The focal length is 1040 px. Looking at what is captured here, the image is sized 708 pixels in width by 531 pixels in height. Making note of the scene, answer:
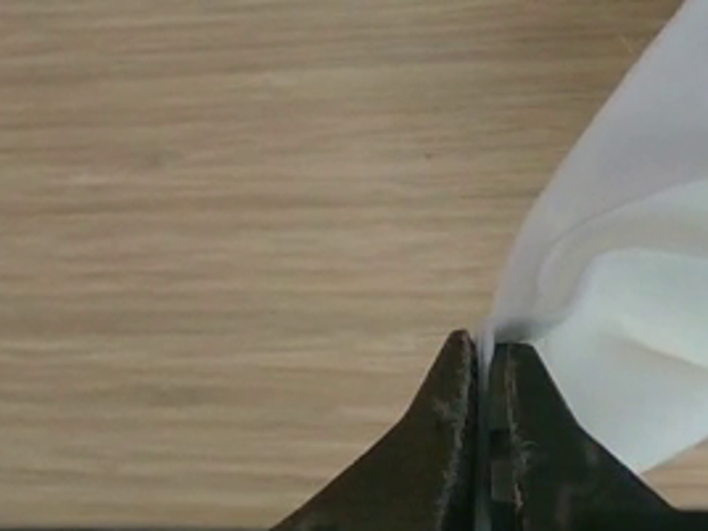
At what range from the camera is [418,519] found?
0.09 metres

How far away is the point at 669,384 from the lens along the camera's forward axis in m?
0.22

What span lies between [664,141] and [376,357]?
0.337 ft

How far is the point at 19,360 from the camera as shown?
30.9 centimetres

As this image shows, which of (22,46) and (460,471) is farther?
(22,46)

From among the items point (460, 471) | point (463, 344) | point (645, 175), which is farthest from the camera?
point (645, 175)

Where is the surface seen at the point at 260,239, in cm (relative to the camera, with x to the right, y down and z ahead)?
(-2.3, -0.7, 27.0)

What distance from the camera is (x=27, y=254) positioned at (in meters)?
0.29

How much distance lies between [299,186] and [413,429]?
0.518 ft

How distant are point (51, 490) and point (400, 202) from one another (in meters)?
0.15

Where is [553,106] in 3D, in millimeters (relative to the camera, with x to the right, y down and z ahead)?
(46, -36, 233)

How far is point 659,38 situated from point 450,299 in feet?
0.29

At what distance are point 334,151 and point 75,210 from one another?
0.244 ft

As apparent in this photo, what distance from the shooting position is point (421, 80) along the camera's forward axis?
241 mm

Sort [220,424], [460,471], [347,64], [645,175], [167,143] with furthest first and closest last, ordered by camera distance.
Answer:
[220,424]
[167,143]
[347,64]
[645,175]
[460,471]

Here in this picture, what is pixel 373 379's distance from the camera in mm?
276

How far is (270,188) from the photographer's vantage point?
10.37 inches

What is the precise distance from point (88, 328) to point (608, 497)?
23.0 cm

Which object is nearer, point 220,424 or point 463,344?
point 463,344

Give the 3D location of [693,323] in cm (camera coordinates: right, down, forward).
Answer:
(7.0, 1.2, 20.6)

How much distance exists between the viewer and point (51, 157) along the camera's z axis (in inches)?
11.01

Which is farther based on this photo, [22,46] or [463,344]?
[22,46]

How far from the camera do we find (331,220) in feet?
0.86
